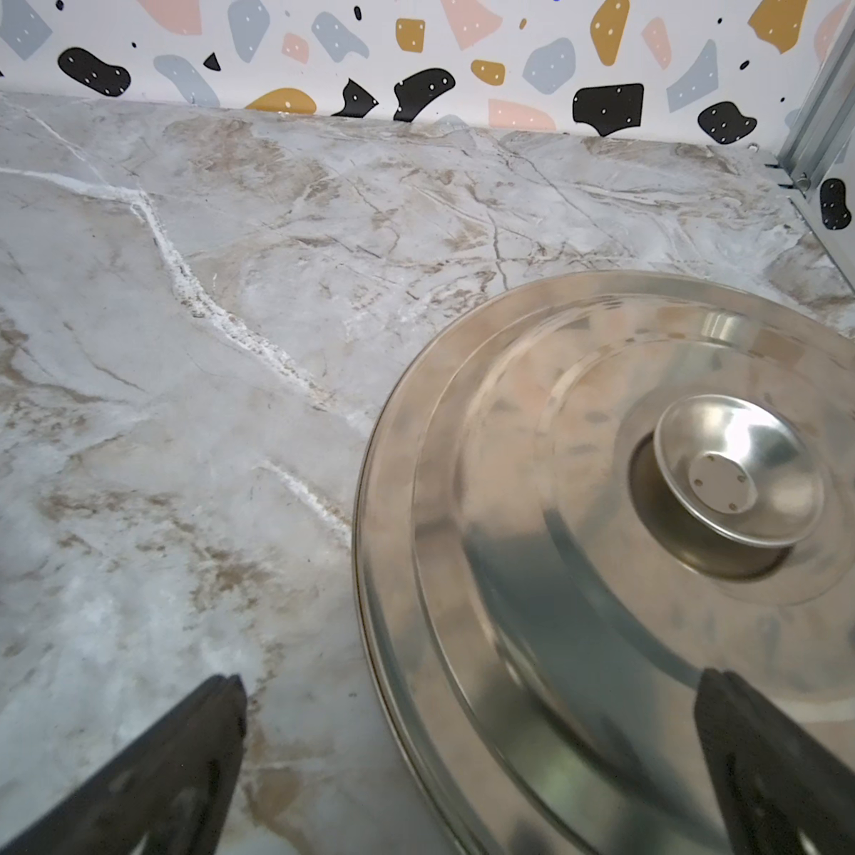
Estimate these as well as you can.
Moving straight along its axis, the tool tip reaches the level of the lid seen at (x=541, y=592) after 4.9cm.
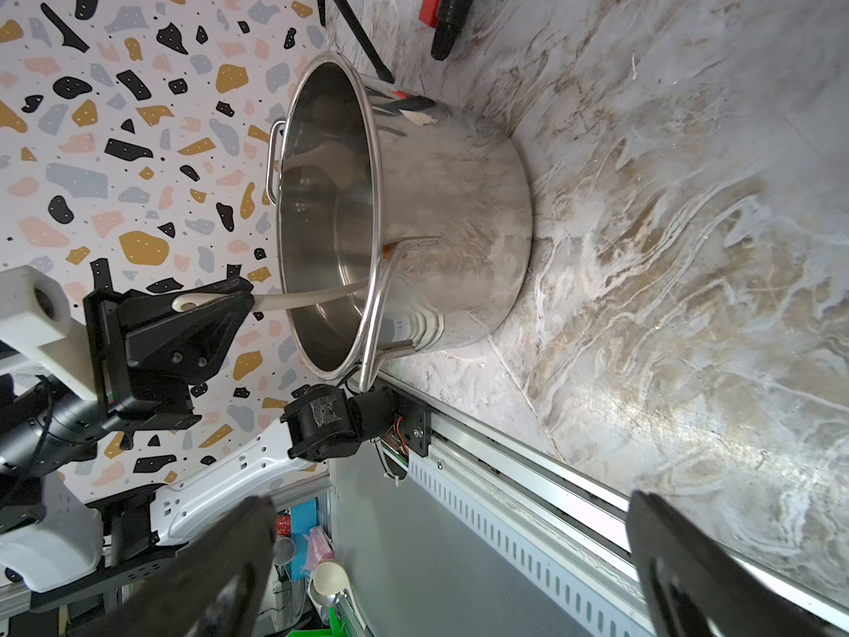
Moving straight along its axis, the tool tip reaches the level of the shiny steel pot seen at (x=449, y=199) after 22.3cm.
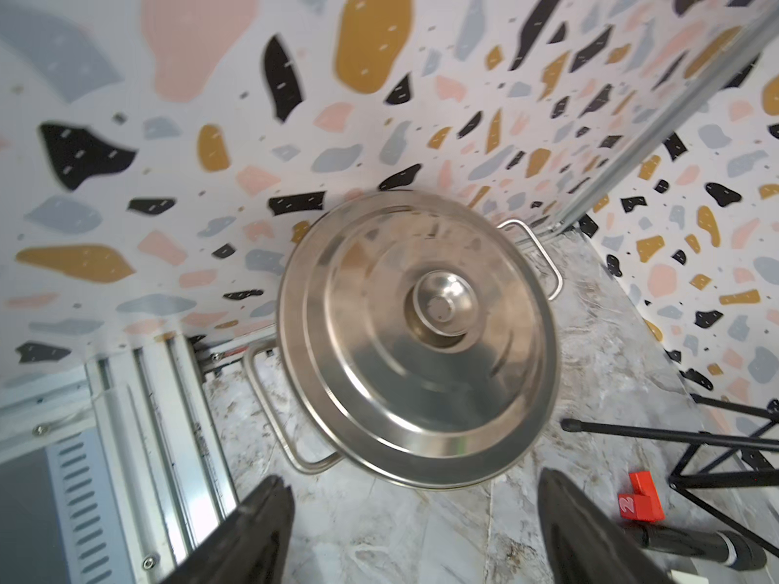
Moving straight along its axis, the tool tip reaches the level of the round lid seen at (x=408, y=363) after 15.1cm.
